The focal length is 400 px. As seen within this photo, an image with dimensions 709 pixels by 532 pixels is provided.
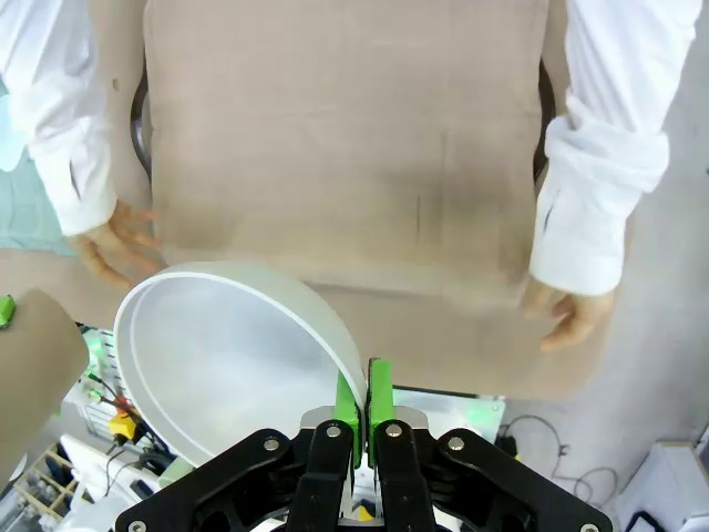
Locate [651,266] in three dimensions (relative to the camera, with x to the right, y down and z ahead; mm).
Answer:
(1062, -27, 1171)

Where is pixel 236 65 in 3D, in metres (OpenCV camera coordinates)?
(-0.120, -0.210, 0.357)

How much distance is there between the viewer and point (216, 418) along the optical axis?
178mm

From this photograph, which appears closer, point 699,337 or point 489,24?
point 489,24

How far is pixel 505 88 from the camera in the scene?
1.041 feet

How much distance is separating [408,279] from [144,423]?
29.33 inches

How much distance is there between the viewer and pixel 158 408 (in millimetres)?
168

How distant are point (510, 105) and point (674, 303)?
4.613 ft

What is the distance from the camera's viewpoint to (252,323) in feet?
0.546

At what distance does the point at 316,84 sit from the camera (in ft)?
1.153

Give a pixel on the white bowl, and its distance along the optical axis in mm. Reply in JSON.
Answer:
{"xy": [226, 360], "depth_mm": 177}

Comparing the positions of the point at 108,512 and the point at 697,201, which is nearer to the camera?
the point at 108,512

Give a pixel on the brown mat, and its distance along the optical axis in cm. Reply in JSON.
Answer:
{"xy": [342, 144], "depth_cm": 36.9}

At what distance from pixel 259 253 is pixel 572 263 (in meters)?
0.309

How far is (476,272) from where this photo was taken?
0.390m

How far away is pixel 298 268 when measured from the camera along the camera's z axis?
43.1 centimetres

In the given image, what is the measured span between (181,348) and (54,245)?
515 millimetres

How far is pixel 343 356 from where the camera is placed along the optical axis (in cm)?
12.6

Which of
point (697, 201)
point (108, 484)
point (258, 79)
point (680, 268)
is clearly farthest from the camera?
point (680, 268)
